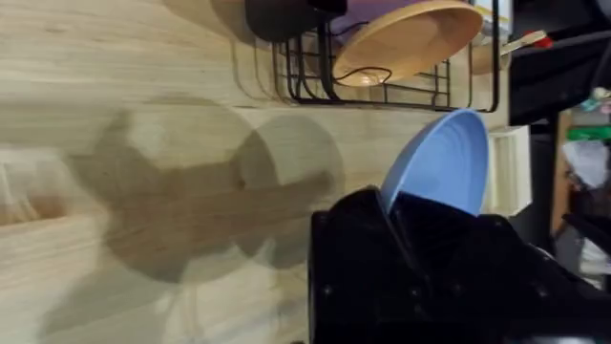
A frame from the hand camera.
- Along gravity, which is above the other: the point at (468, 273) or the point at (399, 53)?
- It's the point at (468, 273).
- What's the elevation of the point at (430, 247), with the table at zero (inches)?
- It's 10.6 inches up.
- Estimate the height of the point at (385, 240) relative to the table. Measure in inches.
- Its height is 10.2 inches.
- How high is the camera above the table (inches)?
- The camera is at 13.1 inches.
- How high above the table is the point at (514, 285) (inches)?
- It's 11.6 inches up.
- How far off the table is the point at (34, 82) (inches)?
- Its height is 0.0 inches.
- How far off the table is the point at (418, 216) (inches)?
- Its height is 10.1 inches.
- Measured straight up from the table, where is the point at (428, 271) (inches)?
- It's 10.8 inches up.
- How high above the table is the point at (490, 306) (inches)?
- Its height is 11.6 inches.
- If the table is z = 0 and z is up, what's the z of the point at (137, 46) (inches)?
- It's 0.0 inches up.
